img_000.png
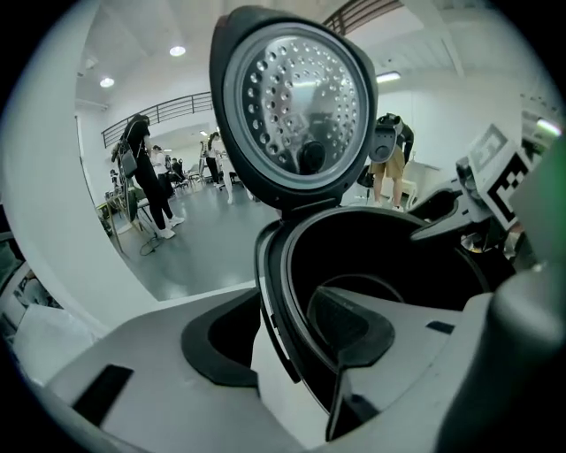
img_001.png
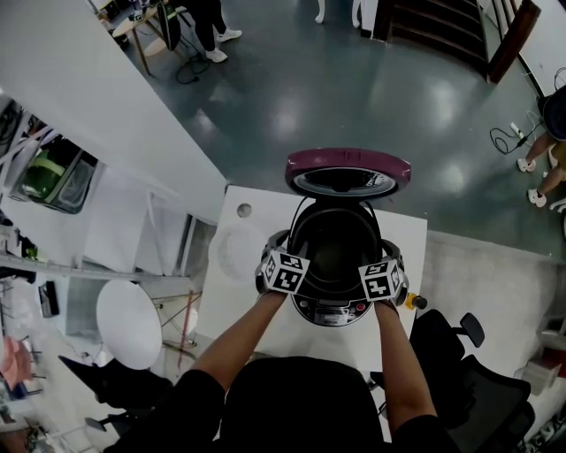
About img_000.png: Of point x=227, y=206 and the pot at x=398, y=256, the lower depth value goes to the pot at x=398, y=256.
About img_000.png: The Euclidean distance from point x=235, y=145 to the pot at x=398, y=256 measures 0.249 m.
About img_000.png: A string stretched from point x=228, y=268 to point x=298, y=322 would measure 1.166 m.
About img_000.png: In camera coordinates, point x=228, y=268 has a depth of 1.076 m.
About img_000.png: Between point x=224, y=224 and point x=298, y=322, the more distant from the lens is point x=224, y=224.
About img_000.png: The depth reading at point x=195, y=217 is 1.890 m.
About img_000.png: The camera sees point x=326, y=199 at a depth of 0.222 m.
